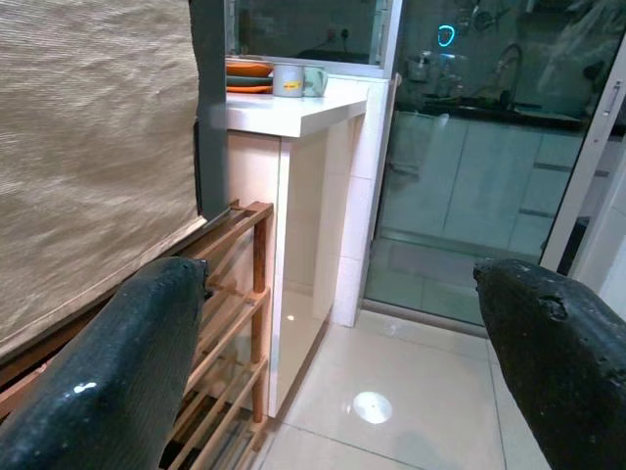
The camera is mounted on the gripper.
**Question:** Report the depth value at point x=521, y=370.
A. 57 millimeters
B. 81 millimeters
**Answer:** B.

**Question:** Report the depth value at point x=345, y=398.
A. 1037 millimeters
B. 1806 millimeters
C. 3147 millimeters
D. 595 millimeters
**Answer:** A.

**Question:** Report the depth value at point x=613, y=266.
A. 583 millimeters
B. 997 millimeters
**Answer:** B.

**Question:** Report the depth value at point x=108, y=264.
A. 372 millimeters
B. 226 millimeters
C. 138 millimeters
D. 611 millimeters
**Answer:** A.

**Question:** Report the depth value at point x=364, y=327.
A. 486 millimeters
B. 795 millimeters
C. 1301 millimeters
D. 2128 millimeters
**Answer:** C.

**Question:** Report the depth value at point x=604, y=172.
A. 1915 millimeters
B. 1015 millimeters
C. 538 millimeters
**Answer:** B.

